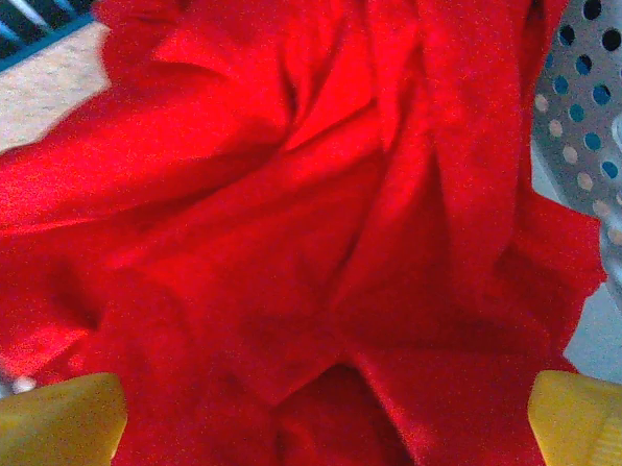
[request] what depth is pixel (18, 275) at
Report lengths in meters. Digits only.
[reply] 0.16
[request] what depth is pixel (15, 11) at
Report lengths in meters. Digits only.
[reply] 0.24
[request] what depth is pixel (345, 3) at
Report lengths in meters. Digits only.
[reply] 0.14
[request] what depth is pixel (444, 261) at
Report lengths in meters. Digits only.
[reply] 0.15
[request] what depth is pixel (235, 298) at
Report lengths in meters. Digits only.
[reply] 0.16
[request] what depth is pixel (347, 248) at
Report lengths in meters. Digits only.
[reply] 0.16
